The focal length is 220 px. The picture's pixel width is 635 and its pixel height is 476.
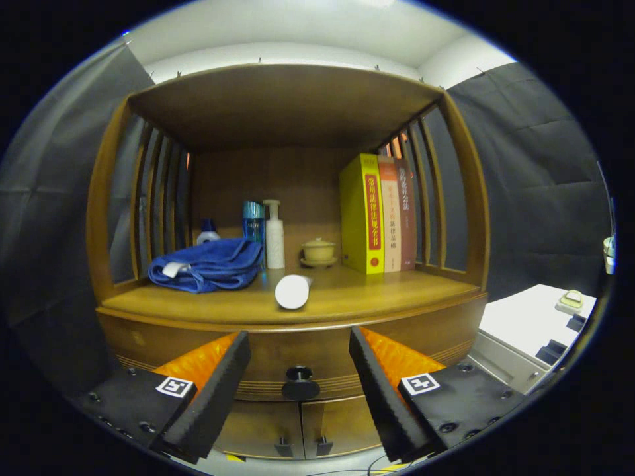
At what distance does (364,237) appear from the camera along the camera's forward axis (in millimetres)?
470

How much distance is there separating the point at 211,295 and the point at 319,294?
0.169 meters

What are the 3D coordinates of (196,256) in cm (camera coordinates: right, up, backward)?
(-21.4, -3.7, -34.2)

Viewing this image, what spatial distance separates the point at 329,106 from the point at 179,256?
472 mm

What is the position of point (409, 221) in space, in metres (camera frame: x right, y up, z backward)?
(0.213, 0.046, -0.470)

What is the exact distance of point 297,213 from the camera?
0.624 metres

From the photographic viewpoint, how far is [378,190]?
0.457 m

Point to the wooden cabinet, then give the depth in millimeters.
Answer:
(136, 344), 182 millimeters

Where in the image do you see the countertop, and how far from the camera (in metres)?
[387,291], 0.318 metres

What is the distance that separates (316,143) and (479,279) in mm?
583

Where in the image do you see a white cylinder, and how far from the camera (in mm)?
(293, 291), 245 mm

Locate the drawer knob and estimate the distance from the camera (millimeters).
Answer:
(299, 383), 175 millimeters

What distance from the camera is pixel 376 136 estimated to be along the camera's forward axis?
0.551 meters

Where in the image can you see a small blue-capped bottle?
(208, 231)

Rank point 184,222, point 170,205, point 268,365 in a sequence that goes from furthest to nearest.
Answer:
point 184,222
point 170,205
point 268,365

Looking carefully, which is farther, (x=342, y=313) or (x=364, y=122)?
(x=364, y=122)

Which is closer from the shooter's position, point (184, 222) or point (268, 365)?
point (268, 365)

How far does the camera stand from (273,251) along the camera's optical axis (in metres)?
0.566

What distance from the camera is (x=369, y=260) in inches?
18.05

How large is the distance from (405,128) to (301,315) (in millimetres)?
547

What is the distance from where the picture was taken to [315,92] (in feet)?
1.102

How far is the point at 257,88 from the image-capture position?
30.2 centimetres

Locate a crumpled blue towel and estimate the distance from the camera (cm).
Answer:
(208, 264), 32.6 cm
